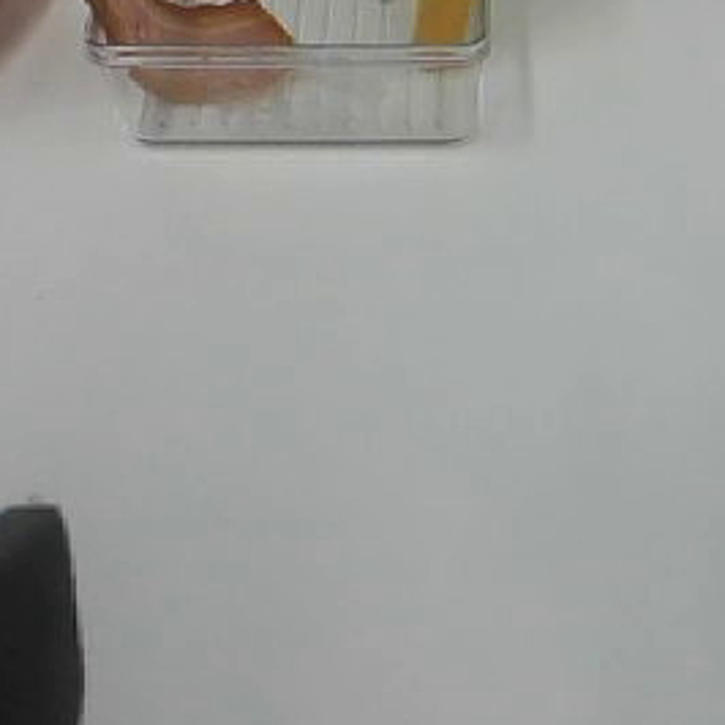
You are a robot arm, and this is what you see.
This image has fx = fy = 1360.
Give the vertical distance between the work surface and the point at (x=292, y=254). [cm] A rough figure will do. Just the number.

0

